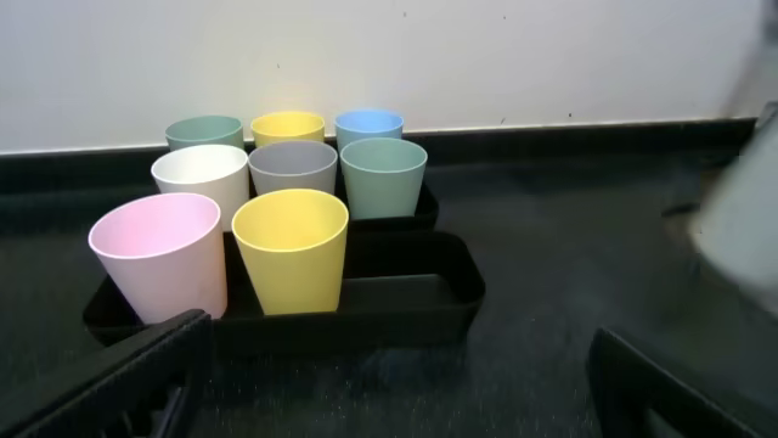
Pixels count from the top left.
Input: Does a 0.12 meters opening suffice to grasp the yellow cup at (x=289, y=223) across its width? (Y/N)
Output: Y
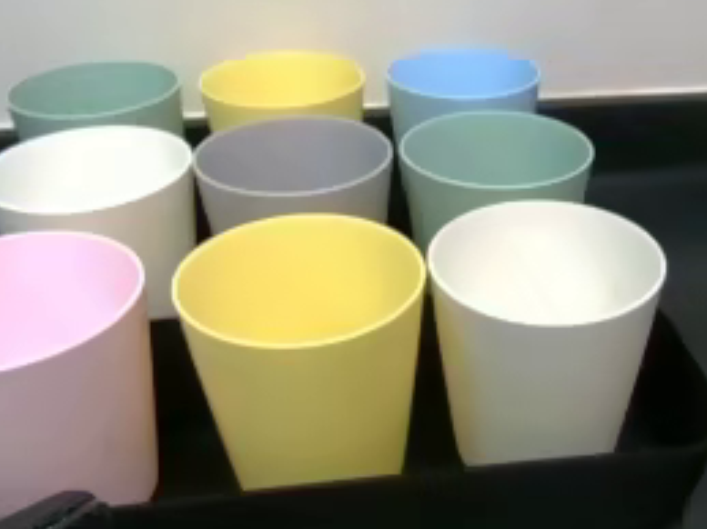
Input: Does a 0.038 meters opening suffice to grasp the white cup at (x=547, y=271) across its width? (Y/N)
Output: N
